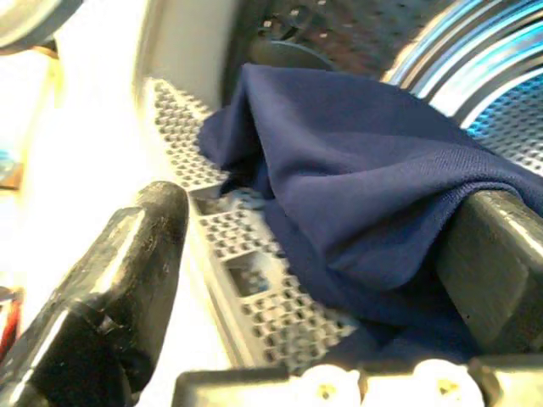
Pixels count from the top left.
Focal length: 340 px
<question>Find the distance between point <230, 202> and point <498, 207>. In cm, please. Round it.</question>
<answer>Somewhere around 13 cm.</answer>
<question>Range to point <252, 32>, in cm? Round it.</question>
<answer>Point <252, 32> sits about 33 cm away.</answer>
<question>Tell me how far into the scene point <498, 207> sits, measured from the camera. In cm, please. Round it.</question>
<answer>Estimated at 7 cm.</answer>
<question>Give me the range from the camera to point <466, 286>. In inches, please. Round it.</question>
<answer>It's roughly 3 in from the lens.</answer>
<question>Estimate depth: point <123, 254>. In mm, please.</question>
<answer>It's about 62 mm away.</answer>
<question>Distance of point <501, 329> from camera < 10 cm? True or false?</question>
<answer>true</answer>
